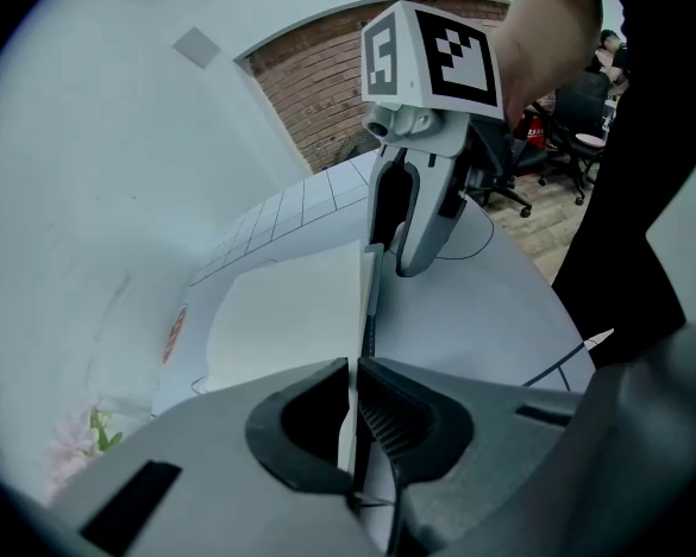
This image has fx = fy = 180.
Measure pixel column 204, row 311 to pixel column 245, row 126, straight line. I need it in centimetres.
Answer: 109.3 cm
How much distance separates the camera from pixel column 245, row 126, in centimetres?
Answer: 75.2 cm
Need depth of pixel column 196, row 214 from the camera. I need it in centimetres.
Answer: 45.2 cm
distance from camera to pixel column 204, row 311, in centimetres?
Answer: 28.4 cm
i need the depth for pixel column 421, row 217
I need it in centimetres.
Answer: 12.0 cm
